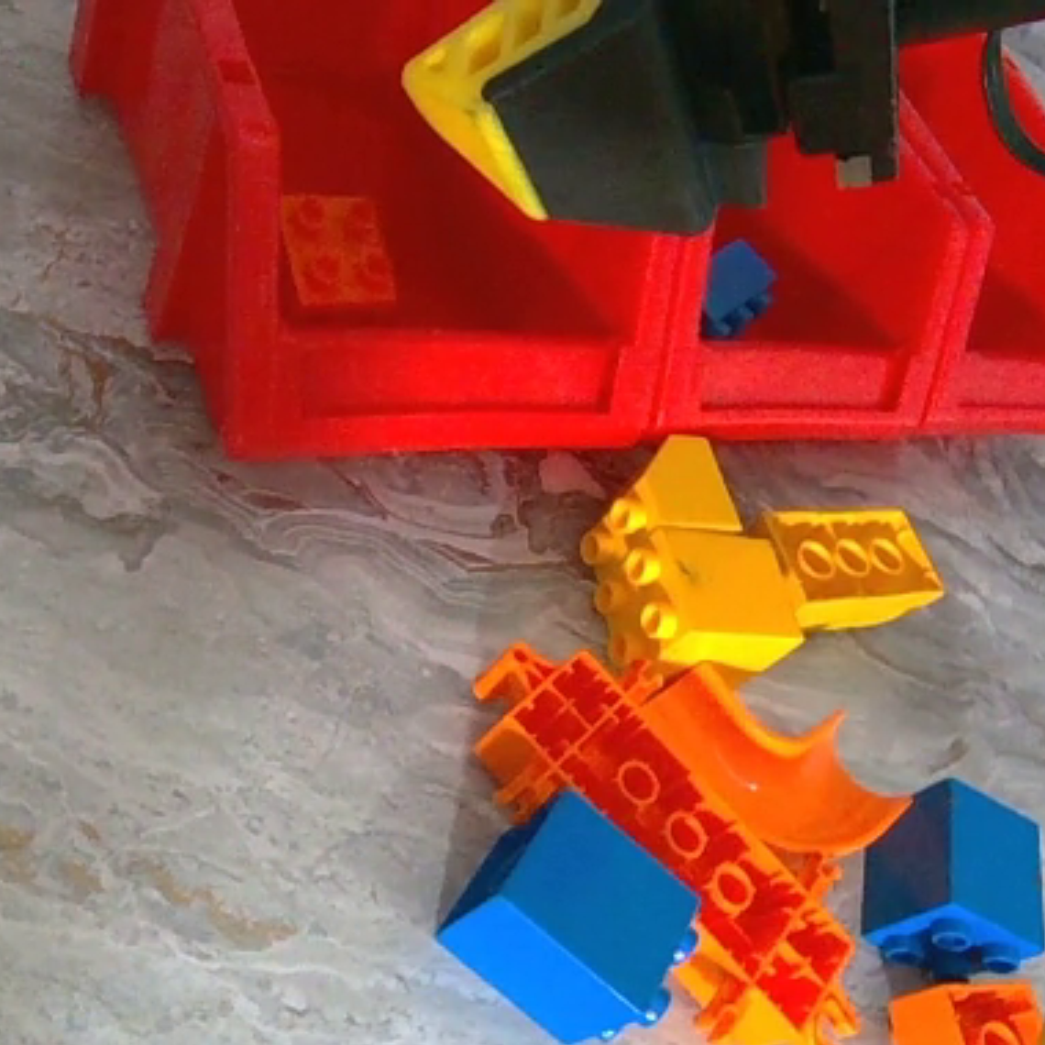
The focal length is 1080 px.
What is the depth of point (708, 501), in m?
0.294
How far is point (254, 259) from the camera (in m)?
0.222
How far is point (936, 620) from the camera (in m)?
0.368
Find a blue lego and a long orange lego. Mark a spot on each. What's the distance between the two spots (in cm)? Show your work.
Blue lego: at (573, 919), depth: about 21.4 cm
Long orange lego: at (963, 1038), depth: about 26.3 cm
Offset across the image: about 10.9 cm
Depth offset = 26.3 - 21.4 = 4.9 cm
Distance = sqrt(offset across the image^2 + depth offset^2) = sqrt(10.9^2 + 4.9^2) = 12.0 cm
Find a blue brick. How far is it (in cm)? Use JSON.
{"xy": [738, 295], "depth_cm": 34.4}
